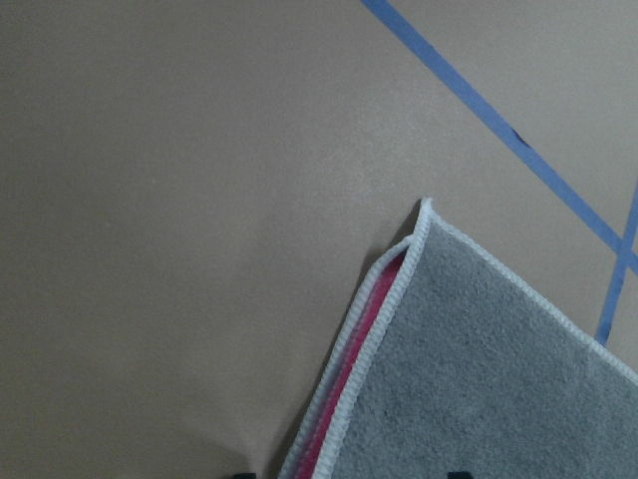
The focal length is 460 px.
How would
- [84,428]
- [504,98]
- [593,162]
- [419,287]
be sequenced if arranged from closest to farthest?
[84,428], [419,287], [504,98], [593,162]

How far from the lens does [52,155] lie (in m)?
0.134

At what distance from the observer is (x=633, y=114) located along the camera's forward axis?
0.897 ft

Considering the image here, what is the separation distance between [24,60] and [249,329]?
10.5cm

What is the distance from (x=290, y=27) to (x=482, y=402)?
16.8 cm

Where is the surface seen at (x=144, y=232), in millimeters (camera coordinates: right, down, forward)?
(-54, -3, 144)

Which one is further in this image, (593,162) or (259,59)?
(593,162)

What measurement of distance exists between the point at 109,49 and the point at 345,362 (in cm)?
13.0

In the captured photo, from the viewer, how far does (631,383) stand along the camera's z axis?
0.788 feet

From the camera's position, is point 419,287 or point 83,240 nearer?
point 83,240

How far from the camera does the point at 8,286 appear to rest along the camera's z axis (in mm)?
127

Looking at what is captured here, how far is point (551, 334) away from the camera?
21.5 cm

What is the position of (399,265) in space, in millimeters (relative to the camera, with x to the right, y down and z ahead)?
(32, 10, 182)

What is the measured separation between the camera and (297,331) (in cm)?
16.4

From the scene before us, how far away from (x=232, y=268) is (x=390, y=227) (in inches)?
2.62

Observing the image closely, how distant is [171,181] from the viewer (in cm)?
14.9

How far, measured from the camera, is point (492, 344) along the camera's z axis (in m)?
0.198

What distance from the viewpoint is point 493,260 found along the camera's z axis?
0.205 meters

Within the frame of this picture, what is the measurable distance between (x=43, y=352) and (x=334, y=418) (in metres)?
0.094

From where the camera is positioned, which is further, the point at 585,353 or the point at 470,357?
the point at 585,353

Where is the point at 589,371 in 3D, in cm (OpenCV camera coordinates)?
(13.2, 6.3, 22.5)

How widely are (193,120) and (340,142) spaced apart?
56 mm

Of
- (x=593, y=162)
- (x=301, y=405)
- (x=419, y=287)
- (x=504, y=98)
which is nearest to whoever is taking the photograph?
(x=301, y=405)
